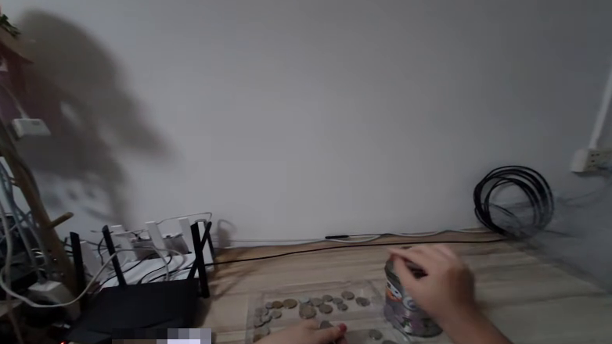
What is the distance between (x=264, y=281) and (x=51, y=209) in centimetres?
70.6

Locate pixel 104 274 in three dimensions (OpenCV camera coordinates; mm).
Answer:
(-484, 326, 521)

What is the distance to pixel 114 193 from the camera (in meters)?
0.647

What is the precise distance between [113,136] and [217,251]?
0.507 metres

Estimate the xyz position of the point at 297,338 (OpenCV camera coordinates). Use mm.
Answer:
(-11, 268, 275)

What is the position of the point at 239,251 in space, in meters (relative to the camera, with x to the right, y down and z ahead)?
(-0.202, 0.318, 0.703)

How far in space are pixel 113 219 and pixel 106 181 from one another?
0.154 meters

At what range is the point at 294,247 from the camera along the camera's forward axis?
2.369 feet

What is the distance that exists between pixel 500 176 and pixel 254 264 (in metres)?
0.819

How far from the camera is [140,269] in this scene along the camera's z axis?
21.52 inches

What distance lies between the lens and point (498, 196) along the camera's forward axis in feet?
2.800

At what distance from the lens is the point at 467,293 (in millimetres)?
275

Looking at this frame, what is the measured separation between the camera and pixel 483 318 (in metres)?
0.264

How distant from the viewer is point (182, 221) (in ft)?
1.930

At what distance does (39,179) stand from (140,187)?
0.277 meters

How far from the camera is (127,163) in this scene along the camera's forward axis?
0.639 metres

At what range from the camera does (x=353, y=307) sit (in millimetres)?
456
